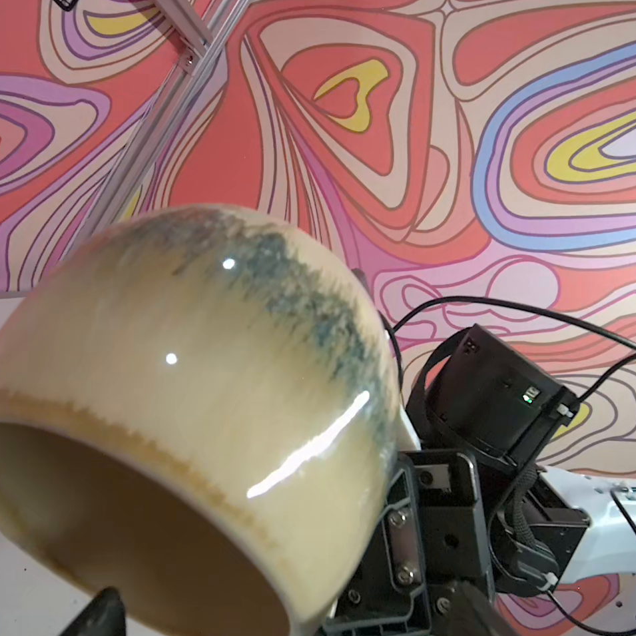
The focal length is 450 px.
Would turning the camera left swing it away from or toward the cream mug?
toward
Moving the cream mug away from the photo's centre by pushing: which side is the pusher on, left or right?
right
